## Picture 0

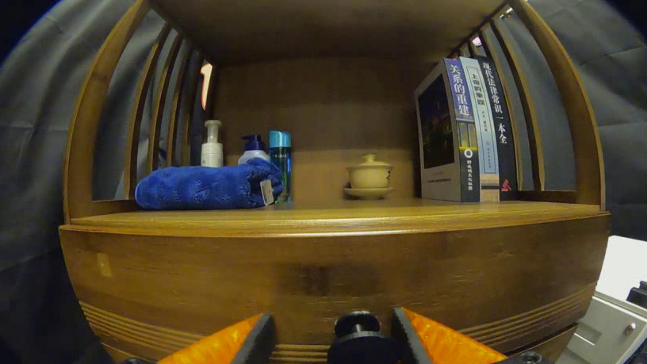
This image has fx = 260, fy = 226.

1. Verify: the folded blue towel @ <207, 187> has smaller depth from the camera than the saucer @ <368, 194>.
yes
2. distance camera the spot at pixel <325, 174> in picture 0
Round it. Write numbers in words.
sixty centimetres
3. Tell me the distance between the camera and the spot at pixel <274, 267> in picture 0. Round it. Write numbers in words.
fourteen centimetres
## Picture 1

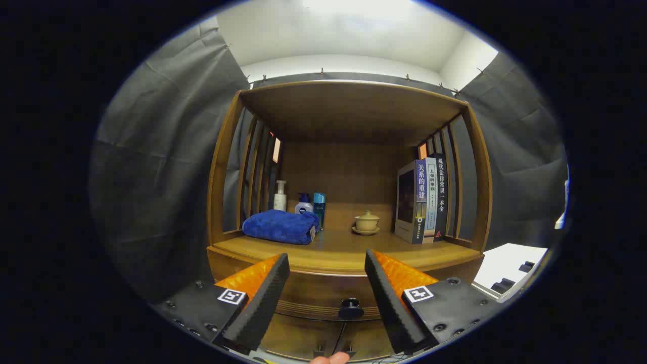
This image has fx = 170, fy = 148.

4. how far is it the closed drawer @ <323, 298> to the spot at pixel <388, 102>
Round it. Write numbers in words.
fifty-two centimetres
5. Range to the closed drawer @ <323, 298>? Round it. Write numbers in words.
twenty-four centimetres
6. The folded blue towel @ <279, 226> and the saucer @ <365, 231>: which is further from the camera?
the saucer
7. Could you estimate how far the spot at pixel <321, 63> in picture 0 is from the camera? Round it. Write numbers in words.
sixty centimetres
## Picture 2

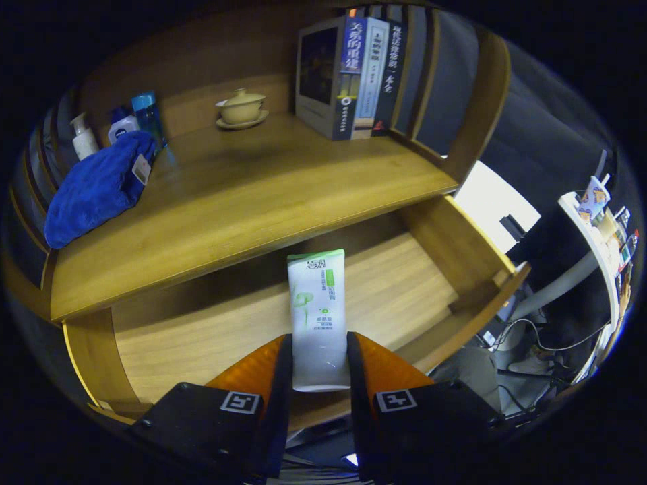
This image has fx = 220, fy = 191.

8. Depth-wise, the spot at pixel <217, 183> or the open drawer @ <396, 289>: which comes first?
the spot at pixel <217, 183>
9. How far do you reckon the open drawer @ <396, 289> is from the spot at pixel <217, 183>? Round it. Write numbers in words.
twenty-six centimetres
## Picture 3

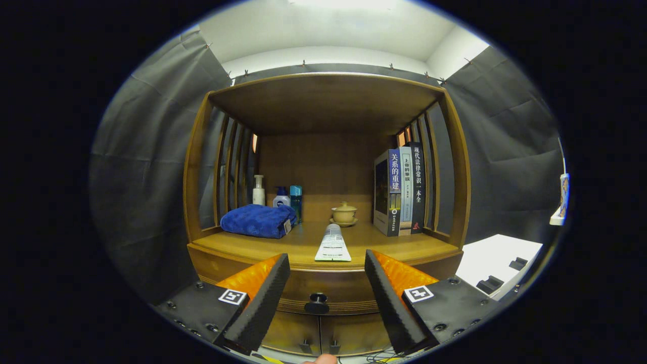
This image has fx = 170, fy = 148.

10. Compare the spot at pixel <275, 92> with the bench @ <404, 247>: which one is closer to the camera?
the bench @ <404, 247>
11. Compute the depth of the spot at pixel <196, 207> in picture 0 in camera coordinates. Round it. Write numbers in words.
twenty-nine centimetres
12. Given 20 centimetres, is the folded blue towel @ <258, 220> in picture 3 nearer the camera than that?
no
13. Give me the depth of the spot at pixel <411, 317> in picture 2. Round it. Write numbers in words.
twenty-five centimetres
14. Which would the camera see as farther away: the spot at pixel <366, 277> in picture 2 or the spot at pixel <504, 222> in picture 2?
the spot at pixel <504, 222> in picture 2
